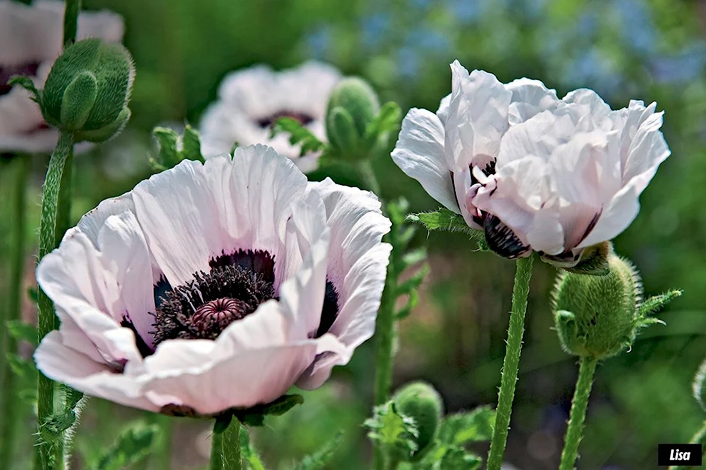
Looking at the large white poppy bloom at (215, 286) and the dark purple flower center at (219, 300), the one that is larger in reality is the large white poppy bloom.
